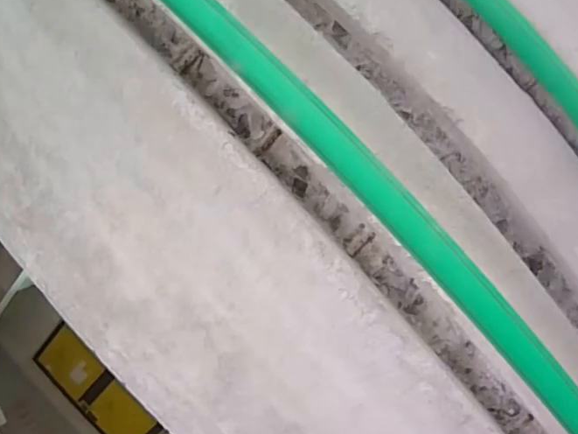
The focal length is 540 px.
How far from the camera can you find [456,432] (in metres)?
0.409

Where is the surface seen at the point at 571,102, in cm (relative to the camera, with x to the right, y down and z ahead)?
(20.2, -9.2, 35.1)

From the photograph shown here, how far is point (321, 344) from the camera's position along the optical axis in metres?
0.422

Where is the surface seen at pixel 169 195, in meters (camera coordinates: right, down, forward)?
(-0.097, -0.019, 0.432)

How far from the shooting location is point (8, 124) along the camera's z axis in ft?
1.469

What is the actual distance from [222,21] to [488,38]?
8.81 inches

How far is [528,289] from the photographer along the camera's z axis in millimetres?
391

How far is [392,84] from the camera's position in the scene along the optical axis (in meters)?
0.423

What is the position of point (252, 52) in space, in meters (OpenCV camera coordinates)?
(-0.023, -0.101, 0.318)

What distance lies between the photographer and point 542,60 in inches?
13.94

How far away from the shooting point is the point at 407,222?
1.011 feet

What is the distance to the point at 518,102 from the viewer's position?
0.378m

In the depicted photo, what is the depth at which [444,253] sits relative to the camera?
1.000 feet
